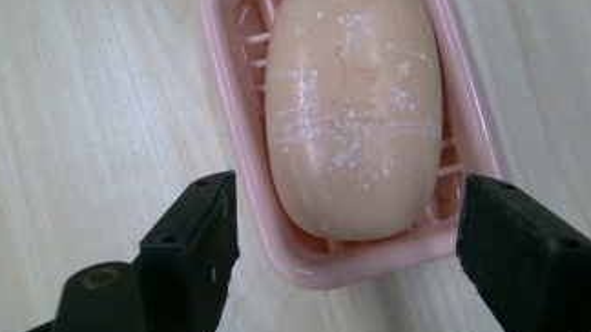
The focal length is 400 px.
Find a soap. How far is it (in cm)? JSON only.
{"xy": [352, 101], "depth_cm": 12.3}
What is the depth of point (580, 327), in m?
0.068
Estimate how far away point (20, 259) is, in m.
0.172
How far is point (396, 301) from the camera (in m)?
0.163
